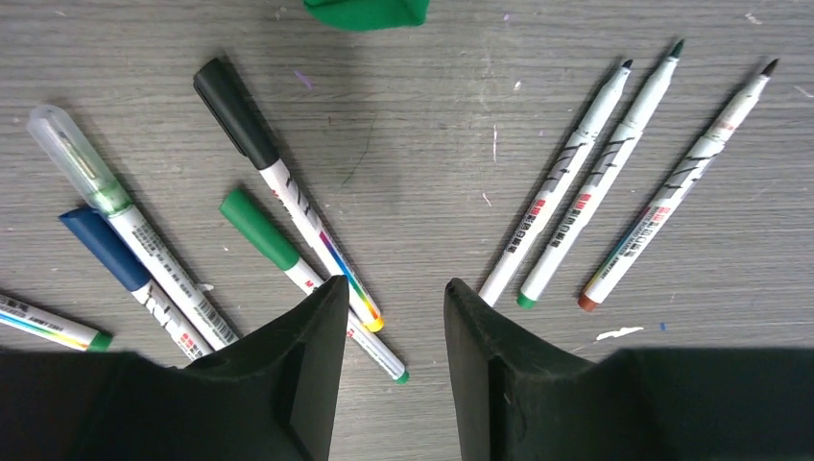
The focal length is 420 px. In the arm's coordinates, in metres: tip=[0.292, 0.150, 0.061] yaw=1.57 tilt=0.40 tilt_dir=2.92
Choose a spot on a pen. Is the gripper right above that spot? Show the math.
Pen: pixel (83, 221)
Where the gripper would land: (385, 225)
Offset right in the image: about -0.123 m
Offset up in the image: about 0.013 m
Image right, in the arm's axes = (cos(yaw), sin(yaw)) = (cos(1.57), sin(1.57)) = (0.001, 1.000)
Image up, in the arm's axes = (-sin(yaw), cos(yaw)) = (-1.000, 0.001)
Move = offset right * image right + offset up * image up = -0.123 * (0.001, 1.000) + 0.013 * (-1.000, 0.001) = (-0.013, -0.123) m
New position = tip + move = (0.292, 0.150) + (-0.013, -0.123) = (0.279, 0.027) m
Distance to move = sqrt((-0.013)^2 + (-0.123)^2) = 0.124 m
Lined up (within 0.02 m)? 0.124 >= 0.02, so no
